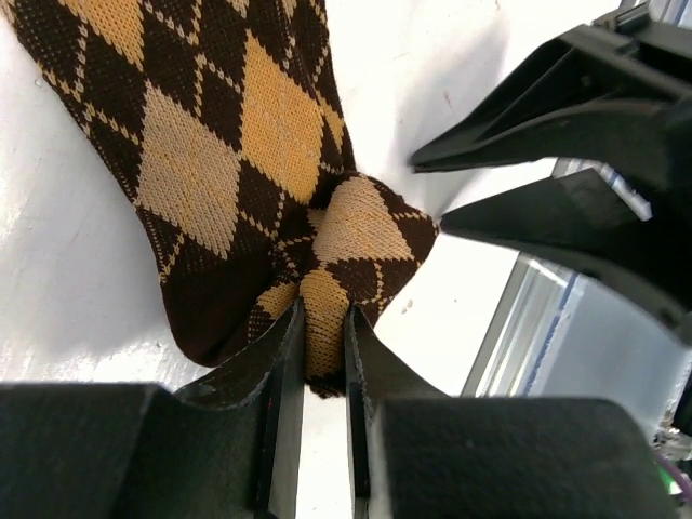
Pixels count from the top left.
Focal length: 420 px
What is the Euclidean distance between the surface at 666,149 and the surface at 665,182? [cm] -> 1 cm
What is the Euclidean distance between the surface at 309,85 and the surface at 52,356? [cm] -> 13 cm
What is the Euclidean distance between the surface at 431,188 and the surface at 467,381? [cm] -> 14 cm
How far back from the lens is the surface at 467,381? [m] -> 0.28 m
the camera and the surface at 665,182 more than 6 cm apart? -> Yes
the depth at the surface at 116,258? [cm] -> 14 cm
